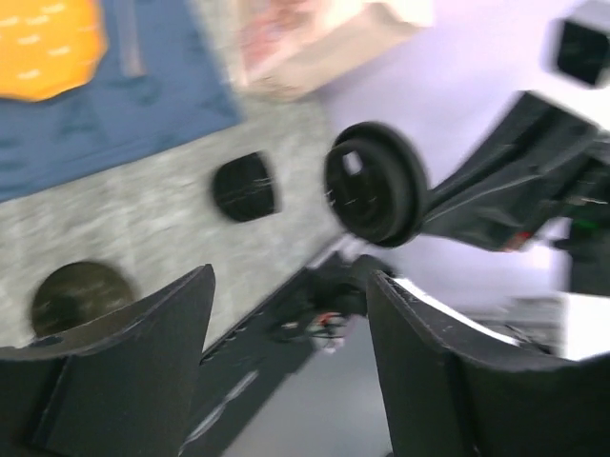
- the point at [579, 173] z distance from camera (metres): 0.240
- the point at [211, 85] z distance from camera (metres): 0.554
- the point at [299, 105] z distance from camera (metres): 0.693
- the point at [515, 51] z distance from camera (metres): 0.561
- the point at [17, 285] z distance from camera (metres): 0.364
